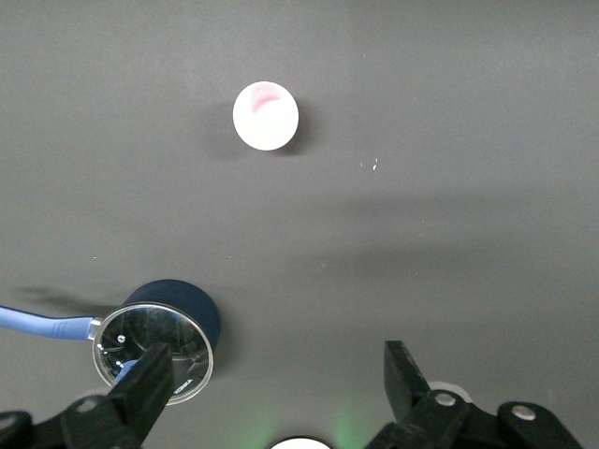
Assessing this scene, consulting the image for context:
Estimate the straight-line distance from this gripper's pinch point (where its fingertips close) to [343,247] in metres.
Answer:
0.396

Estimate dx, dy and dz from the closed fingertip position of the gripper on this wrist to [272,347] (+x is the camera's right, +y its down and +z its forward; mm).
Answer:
(-39, 137, 443)

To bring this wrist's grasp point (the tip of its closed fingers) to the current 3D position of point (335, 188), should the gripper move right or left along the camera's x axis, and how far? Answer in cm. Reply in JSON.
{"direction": "right", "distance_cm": 5.8}

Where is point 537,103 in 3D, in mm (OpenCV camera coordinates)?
(319, -170, 488)

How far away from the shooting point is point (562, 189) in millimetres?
525

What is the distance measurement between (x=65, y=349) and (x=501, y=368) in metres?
0.744

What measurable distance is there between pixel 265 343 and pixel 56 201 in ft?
1.268

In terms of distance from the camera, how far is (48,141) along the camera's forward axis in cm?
50.2

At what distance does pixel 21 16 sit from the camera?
45.5cm

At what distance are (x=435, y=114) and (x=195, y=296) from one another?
0.436 metres

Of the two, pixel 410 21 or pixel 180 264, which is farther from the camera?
pixel 180 264

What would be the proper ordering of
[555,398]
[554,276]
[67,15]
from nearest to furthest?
[67,15] → [554,276] → [555,398]

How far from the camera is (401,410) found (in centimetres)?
12.7

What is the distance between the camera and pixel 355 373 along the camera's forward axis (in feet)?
2.041

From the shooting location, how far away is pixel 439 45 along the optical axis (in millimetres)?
465

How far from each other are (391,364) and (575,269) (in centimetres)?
58.2

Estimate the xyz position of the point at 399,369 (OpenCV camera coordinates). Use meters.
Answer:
(0.034, 0.050, 0.128)

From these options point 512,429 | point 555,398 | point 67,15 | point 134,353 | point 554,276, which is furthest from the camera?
point 555,398

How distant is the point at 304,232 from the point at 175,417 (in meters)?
0.425

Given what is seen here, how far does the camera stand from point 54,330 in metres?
0.499

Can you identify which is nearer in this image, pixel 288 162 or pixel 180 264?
pixel 288 162

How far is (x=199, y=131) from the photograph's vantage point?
0.499m

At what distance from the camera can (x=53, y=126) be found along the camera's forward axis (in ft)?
1.626

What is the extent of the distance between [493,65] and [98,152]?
0.550 metres

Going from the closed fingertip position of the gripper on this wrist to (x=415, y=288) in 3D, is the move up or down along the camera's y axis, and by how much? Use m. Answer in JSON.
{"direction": "down", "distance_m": 0.033}

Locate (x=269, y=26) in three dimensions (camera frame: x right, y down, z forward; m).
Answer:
(-0.042, -0.257, 0.459)

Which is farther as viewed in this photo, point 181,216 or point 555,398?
point 555,398
